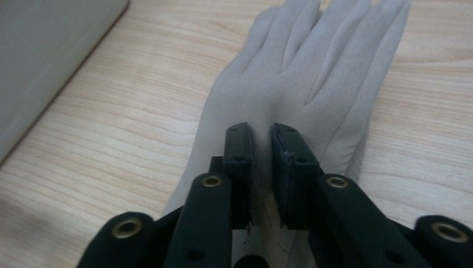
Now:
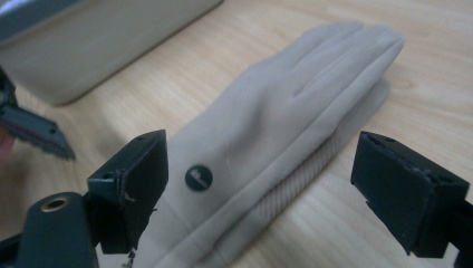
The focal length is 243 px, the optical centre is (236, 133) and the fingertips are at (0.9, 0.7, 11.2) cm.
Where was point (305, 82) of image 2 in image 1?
[313, 82]
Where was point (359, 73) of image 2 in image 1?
[374, 54]
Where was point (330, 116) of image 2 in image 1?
[357, 118]
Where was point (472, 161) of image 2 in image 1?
out of view
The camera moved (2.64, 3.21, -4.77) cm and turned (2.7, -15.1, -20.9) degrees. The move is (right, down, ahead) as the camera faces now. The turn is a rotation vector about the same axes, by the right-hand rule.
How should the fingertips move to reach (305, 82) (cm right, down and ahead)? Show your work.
In image 1: (313, 82)
Lens distortion: small
Corrected for the turn = (313, 82) rotated by (-2.7, 15.1, 20.9) degrees = (403, 135)
Parallax in x = 403 - 305 = 98 px
Pixels from centre = 403 - 236 = 167 px
Depth = (focal length * move right - pixels from centre * move ahead) / parallax = (243 * 2.64 - 167 * (-4.77)) / 98 = (641.52 - (-796.59)) / 98 = 1438.11 / 98 = 14.7 cm
Right of the camera = (x - centre x) * depth / focal length = (305 - 236) * 14.7 / 243 = 4.2 cm
Down from the camera = (y - centre y) * depth / focal length = (82 - 133) * 14.7 / 243 = -3.1 cm
From the fingertips = (right, down, depth) - fingertips = (4.2, -3.1, 14.7) - (0.9, 0.7, 11.2) = (3.3, -3.8, 3.5) cm
Between the fingers? no
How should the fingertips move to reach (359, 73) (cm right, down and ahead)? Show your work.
In image 1: (374, 54)
Lens distortion: small
Corrected for the turn = (374, 54) rotated by (-2.7, 15.1, 20.9) degrees = (497, 129)
Parallax in x = 497 - 359 = 138 px
Pixels from centre = 497 - 236 = 261 px
Depth = (focal length * move right - pixels from centre * move ahead) / parallax = (243 * 2.64 - 261 * (-4.77)) / 138 = (641.52 - (-1244.97)) / 138 = 1886.49 / 138 = 13.7 cm
Right of the camera = (x - centre x) * depth / focal length = (359 - 236) * 13.7 / 243 = 6.9 cm
Down from the camera = (y - centre y) * depth / focal length = (73 - 133) * 13.7 / 243 = -3.4 cm
From the fingertips = (right, down, depth) - fingertips = (6.9, -3.4, 13.7) - (0.9, 0.7, 11.2) = (6.0, -4.1, 2.5) cm
Between the fingers? no
